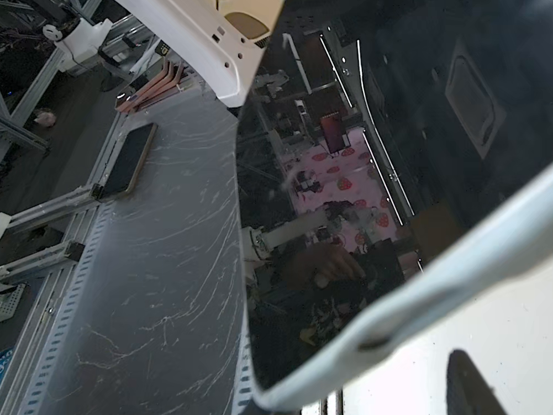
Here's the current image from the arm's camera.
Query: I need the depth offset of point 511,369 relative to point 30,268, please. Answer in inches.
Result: -20.4
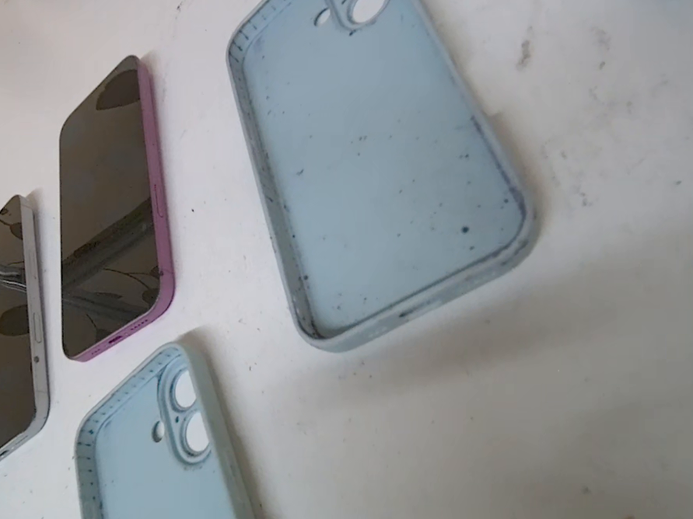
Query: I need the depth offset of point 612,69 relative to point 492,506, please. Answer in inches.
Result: 1.1
